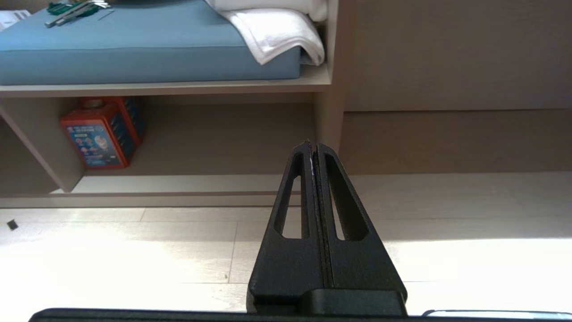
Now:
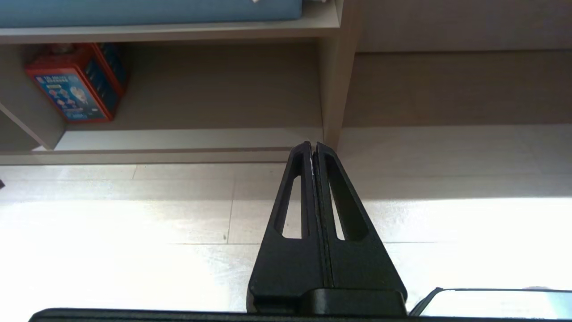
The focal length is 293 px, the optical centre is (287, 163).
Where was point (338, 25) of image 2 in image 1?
[329, 82]
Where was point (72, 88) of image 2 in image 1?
[96, 137]
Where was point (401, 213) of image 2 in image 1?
[396, 253]
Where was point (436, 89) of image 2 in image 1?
[422, 142]
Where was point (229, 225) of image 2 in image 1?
[230, 265]
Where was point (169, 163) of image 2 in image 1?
[176, 206]
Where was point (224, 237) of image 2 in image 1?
[225, 276]
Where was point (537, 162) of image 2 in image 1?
[521, 206]
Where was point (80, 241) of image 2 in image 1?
[84, 280]
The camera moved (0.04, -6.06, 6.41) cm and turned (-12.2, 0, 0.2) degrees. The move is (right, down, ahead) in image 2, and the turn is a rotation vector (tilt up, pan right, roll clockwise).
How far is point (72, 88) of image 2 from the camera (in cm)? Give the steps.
Same point in image 1: (96, 137)
Lens distortion: small
Corrected for the turn = (96, 137) rotated by (12.2, 0, -0.2) degrees = (88, 73)
Disparity in x = 88 - 72 = 16 px
Pixels from centre = 88 - 287 = -199 px
Depth = (focal length * move right - pixels from centre * move ahead) / disparity = (293 * 0.04 - (-199) * 6.41) / 16 = (11.72 - (-1275.59)) / 16 = 1287.31 / 16 = 80.5 cm
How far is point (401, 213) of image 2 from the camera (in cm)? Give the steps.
Same point in image 1: (396, 253)
Lens distortion: small
Corrected for the turn = (396, 253) rotated by (12.2, 0, -0.2) degrees = (392, 188)
Disparity in y = 188 - 213 = -25 px
Pixels from centre = 188 - 163 = 25 px
Depth = (focal length * move down - pixels from centre * move ahead) / disparity = (293 * (-6.06) - 25 * 6.41) / (-25) = (-1775.58 - 160.25) / (-25) = -1935.83 / (-25) = 77.4 cm
